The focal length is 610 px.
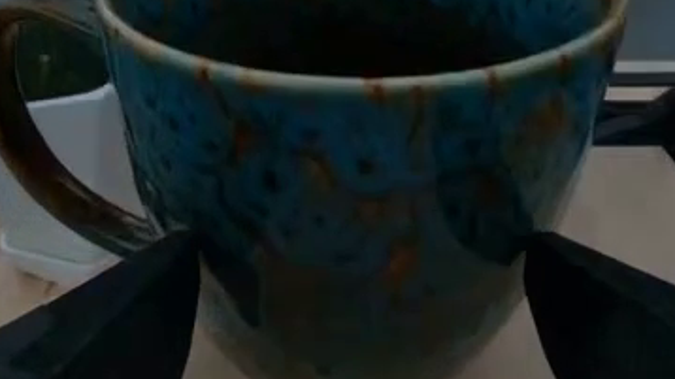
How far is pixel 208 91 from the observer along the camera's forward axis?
0.271ft

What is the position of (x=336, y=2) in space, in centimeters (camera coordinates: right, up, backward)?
(0.0, 5.1, -16.4)

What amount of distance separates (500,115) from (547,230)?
1.48 inches

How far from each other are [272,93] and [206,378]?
0.117 meters

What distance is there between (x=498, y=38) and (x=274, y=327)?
0.285ft

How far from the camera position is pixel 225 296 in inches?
4.41

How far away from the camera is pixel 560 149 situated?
97 mm

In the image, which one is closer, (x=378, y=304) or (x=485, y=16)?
(x=378, y=304)

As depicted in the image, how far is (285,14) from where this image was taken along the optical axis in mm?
162

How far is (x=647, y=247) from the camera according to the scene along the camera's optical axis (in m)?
0.218

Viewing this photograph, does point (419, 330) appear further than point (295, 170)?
Yes

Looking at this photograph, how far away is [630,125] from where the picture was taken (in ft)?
1.598

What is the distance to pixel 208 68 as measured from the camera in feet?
0.266

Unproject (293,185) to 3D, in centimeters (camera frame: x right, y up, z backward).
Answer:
(-0.6, 0.1, -8.9)

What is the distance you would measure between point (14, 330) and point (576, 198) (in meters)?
0.213

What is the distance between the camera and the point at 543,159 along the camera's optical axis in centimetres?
9.6

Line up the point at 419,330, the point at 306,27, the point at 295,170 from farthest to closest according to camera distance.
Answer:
the point at 306,27 > the point at 419,330 > the point at 295,170

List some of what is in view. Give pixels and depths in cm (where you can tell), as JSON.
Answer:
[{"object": "handle", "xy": [23, 114]}, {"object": "mug", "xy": [362, 153], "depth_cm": 8.4}]
